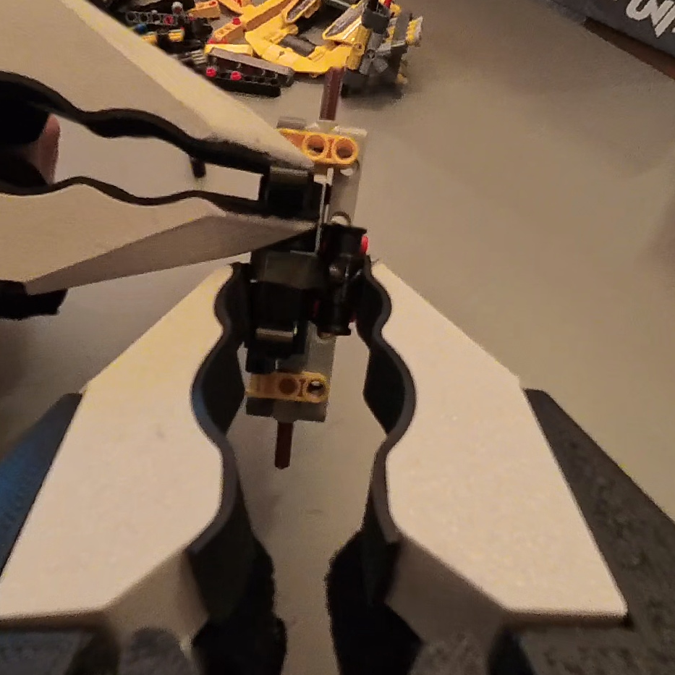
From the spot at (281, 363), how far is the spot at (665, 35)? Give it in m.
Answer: 0.379 m.
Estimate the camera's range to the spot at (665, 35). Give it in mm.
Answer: 382 mm.
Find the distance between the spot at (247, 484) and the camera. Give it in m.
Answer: 0.220 m.
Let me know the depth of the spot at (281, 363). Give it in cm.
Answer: 14.9 cm.
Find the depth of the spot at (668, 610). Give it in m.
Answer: 0.065 m.
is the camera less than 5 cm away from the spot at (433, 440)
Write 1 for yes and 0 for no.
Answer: 0
